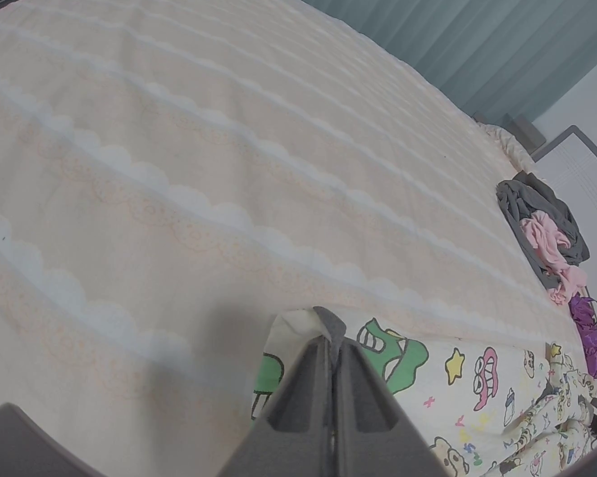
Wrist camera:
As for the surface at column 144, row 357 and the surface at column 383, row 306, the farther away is the surface at column 383, row 306.
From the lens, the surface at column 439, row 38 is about 0.837 m away.
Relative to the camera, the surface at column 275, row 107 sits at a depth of 0.209 m.
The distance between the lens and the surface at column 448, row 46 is 0.854 m.
